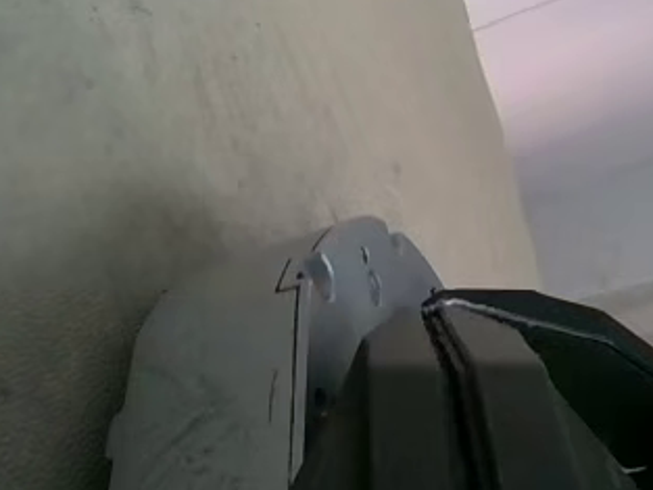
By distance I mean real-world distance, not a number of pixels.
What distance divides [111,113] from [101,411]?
0.175 ft

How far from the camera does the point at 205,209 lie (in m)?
0.16

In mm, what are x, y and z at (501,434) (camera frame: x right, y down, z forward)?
(15, 16, 67)

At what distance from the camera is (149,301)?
13.4 cm

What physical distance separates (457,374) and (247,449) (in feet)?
0.09

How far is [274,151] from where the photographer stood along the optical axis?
204 mm

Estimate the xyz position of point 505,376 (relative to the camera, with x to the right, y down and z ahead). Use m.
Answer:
(0.017, 0.012, 0.075)

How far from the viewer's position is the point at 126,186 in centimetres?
13.6

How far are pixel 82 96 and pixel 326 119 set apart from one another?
0.12 m

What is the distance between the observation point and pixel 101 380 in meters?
0.11

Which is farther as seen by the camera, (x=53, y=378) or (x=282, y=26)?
(x=282, y=26)

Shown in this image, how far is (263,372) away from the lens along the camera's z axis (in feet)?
0.32

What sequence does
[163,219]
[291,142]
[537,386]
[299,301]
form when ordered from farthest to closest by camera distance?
1. [291,142]
2. [163,219]
3. [299,301]
4. [537,386]

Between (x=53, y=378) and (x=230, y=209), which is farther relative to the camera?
(x=230, y=209)

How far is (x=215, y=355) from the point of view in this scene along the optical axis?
10.2cm

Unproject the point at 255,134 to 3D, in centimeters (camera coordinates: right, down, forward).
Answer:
(-1.7, -2.6, 19.5)

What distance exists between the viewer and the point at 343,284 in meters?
0.12

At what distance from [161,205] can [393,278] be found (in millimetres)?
44

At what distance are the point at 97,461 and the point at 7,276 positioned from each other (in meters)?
0.03

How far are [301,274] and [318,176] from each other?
122 millimetres

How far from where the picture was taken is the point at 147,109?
150 millimetres

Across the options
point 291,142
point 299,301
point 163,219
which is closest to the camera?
point 299,301
